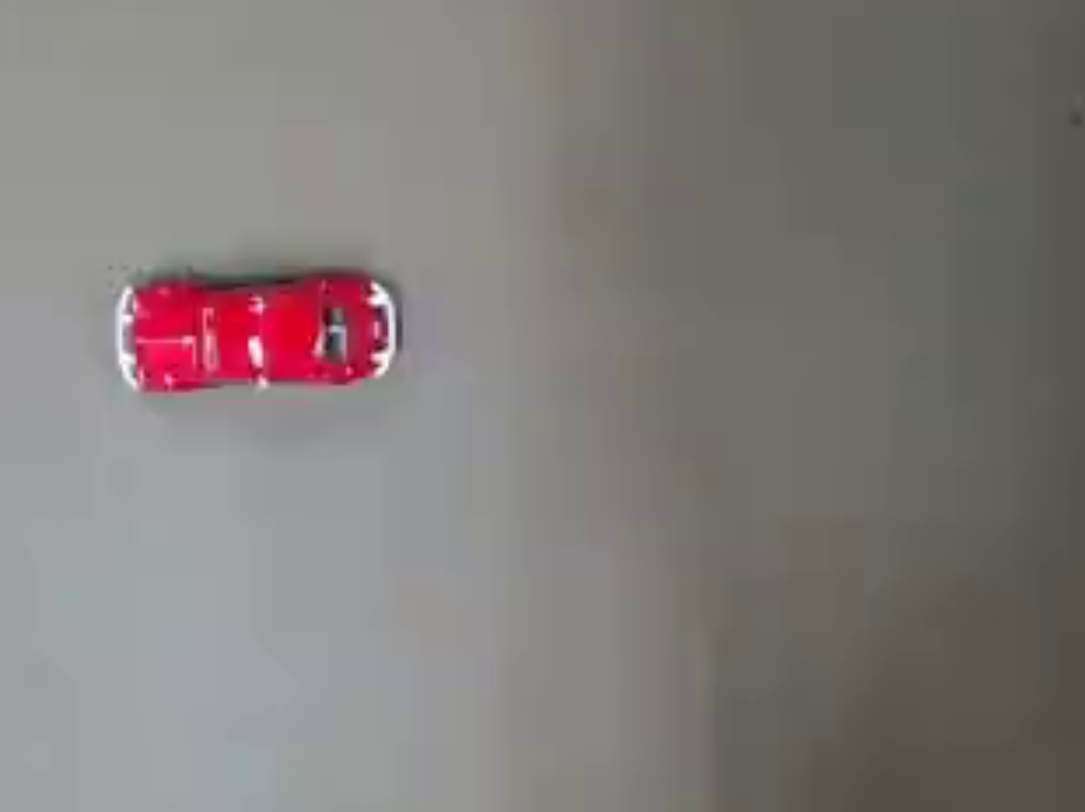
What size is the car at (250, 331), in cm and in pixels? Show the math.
True size: about 11.8 cm
Edges: (116, 335), (396, 328)
Size in the image = sqrt((396 - 116)^2 + (335 - 328)^2) = 280 px
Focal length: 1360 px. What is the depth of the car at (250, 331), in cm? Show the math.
Distance from the camera = focal length * true size / size in the image = 1360 * 11.8 / 280 = 57.3 cm
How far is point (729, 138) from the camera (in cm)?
58.0
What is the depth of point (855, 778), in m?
0.62
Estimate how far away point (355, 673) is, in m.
0.61
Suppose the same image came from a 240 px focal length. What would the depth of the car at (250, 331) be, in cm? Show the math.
Distance from the camera = focal length * true size / size in the image = 240 * 11.8 / 280 = 10.1 cm
